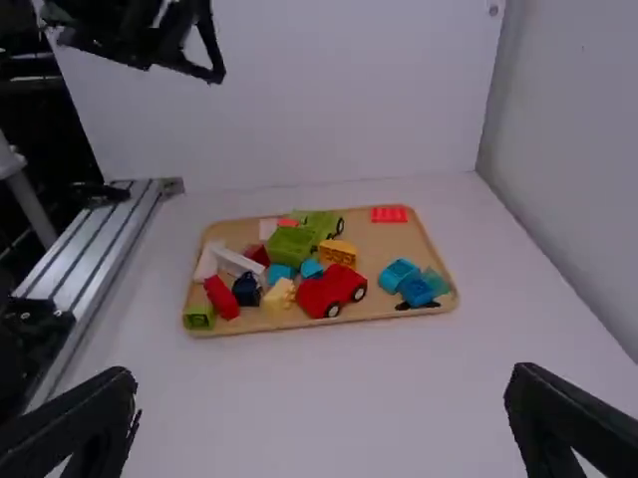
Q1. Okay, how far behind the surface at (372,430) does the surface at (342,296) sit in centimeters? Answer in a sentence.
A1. The surface at (342,296) is farther by 12.1 cm.

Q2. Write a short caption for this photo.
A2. Colorful toys on a wooden tray

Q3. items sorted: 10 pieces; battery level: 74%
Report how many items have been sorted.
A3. 10 pieces have been sorted.

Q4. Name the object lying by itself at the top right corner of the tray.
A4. flat red block

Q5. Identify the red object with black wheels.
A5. It is a red toy car.

